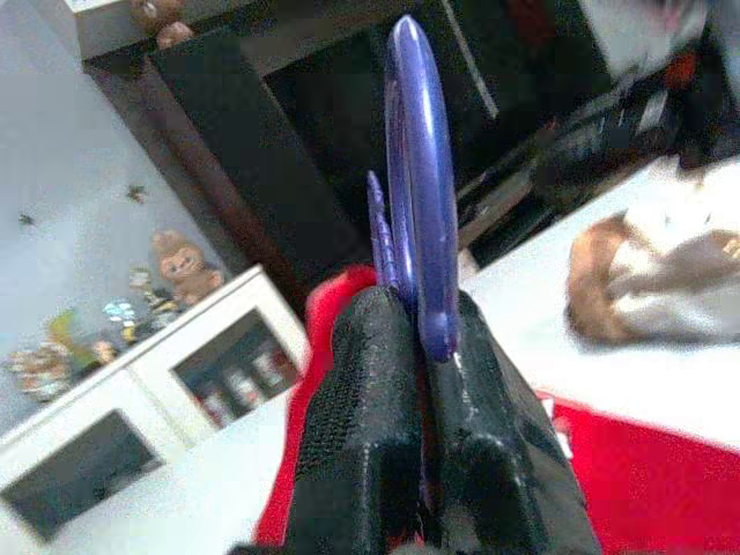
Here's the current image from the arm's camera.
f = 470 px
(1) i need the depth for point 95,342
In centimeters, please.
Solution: Approx. 121.8 cm.
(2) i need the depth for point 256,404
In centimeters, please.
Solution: Approx. 114.7 cm.
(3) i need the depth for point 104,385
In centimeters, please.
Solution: Approx. 97.6 cm.
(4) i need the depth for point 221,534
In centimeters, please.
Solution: Approx. 48.6 cm.
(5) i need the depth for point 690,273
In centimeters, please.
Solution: Approx. 34.9 cm.
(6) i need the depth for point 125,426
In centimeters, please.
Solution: Approx. 99.3 cm.
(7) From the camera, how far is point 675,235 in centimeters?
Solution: Approx. 35.9 cm.
